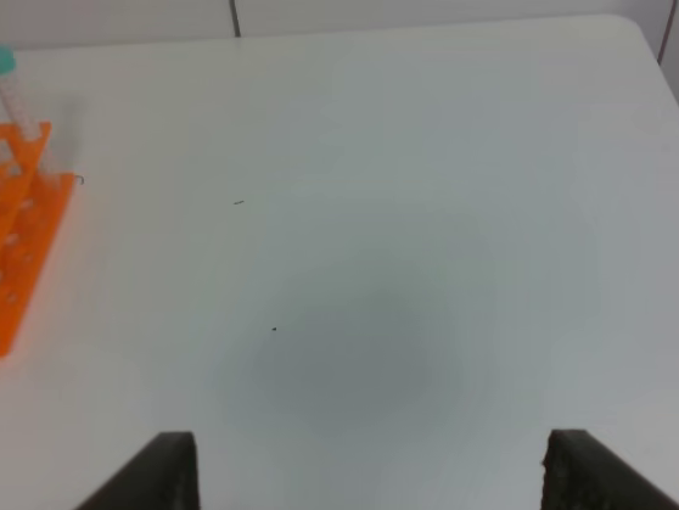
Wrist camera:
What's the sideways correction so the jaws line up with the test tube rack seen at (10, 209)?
From here, 212 mm left.

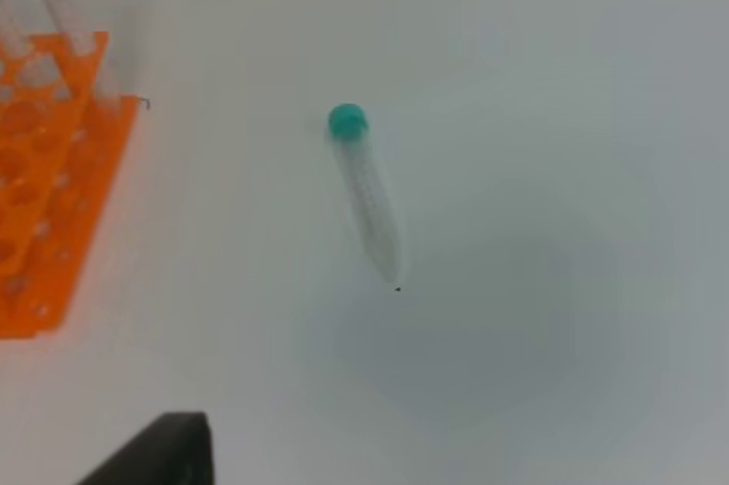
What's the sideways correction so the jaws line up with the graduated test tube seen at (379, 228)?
From here, 37 mm left.

